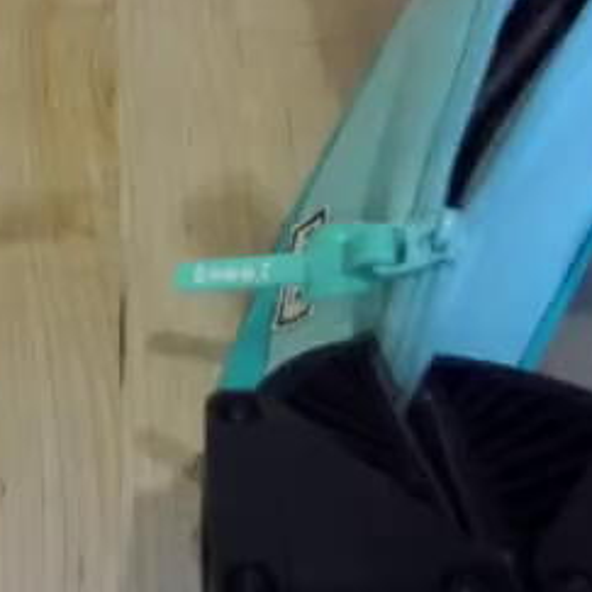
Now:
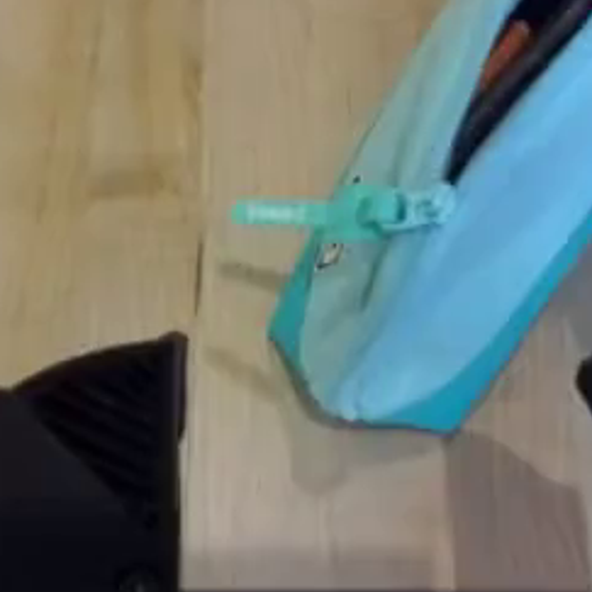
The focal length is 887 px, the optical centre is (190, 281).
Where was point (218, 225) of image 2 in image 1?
[143, 275]
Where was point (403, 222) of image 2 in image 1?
[405, 263]
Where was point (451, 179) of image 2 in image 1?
[456, 207]
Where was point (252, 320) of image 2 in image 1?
[187, 393]
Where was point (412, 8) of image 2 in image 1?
[352, 29]
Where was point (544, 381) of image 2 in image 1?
hidden
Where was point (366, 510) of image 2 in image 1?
out of view
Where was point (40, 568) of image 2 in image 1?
on the gripper
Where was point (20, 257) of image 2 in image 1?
out of view
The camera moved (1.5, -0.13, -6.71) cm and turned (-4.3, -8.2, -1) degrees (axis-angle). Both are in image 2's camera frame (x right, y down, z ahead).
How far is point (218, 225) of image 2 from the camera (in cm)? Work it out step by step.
Match in image 1: (143, 275)
Lens distortion: small
With the camera's turn undone = (143, 275) rotated by (4.3, 8.2, 1) degrees = (271, 208)
Shift in x = 271 - 218 = 53 px
Pixels from centre = 271 - 190 = 81 px
Depth = (focal length · move right - pixels from centre · move ahead) / shift = (887 · 1.5 - 81 · (-6.71)) / 53 = (1330.5 - (-543.51)) / 53 = 1874.01 / 53 = 35.4 cm
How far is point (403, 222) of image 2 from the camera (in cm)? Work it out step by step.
Match in image 1: (405, 263)
Lens distortion: small
With the camera's turn undone = (405, 263) rotated by (4.3, 8.2, 1) degrees = (547, 199)
Shift in x = 547 - 403 = 144 px
Pixels from centre = 547 - 190 = 357 px
Depth = (focal length · move right - pixels from centre · move ahead) / shift = (887 · 1.5 - 357 · (-6.71)) / 144 = (1330.5 - (-2395.47)) / 144 = 3725.97 / 144 = 25.9 cm
